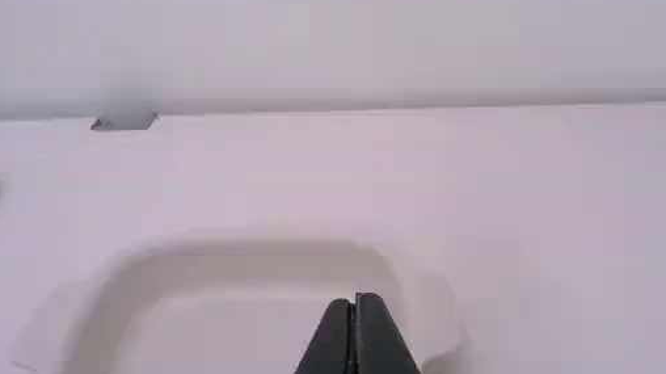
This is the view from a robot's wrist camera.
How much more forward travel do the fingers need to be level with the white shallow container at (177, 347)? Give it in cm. 15.7 centimeters
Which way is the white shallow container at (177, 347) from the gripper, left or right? Left
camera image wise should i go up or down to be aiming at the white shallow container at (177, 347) Down
